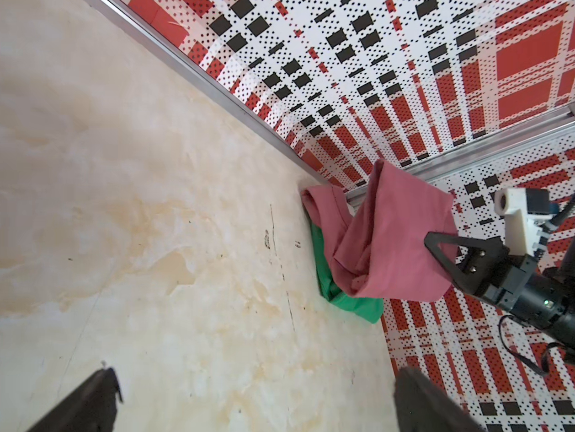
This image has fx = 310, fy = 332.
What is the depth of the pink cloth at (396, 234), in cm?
41.4
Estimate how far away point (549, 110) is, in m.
0.554
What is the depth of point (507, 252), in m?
0.370
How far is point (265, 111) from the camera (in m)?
0.494
